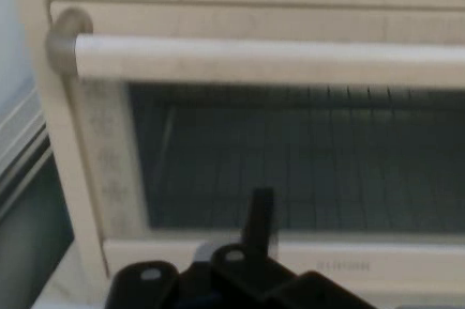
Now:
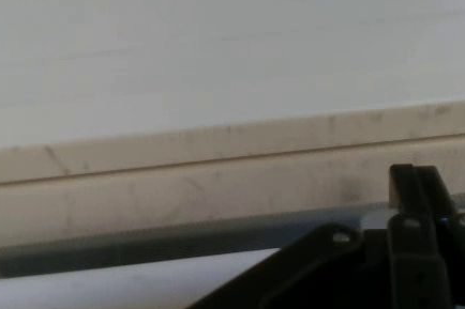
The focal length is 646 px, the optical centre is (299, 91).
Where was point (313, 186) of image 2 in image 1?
[322, 31]
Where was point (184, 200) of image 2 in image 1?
[245, 28]
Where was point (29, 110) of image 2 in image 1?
out of view
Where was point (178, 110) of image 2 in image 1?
out of view
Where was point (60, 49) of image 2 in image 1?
out of view
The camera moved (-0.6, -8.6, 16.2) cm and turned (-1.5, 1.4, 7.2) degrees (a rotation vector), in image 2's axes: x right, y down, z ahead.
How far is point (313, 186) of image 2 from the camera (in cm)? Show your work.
Same point in image 1: (322, 31)
Lens distortion: small
Corrected for the turn = (322, 31) rotated by (1.5, -1.4, -7.2) degrees = (298, 13)
Parallax in y = 13 - 186 = -173 px
Pixels from centre = 13 - 91 = -78 px
Depth = (focal length * move down - pixels from centre * move ahead) / parallax = (646 * (-8.6) - (-78) * 16.2) / (-173) = (-5555.6 - (-1263.6)) / (-173) = -4292 / (-173) = 24.8 cm
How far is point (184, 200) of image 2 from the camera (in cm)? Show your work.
Same point in image 1: (245, 28)
Lens distortion: small
Corrected for the turn = (245, 28) rotated by (1.5, -1.4, -7.2) degrees = (220, 19)
Parallax in y = 19 - 200 = -181 px
Pixels from centre = 19 - 91 = -72 px
Depth = (focal length * move down - pixels from centre * move ahead) / parallax = (646 * (-8.6) - (-72) * 16.2) / (-181) = (-5555.6 - (-1166.4)) / (-181) = -4389.2 / (-181) = 24.2 cm
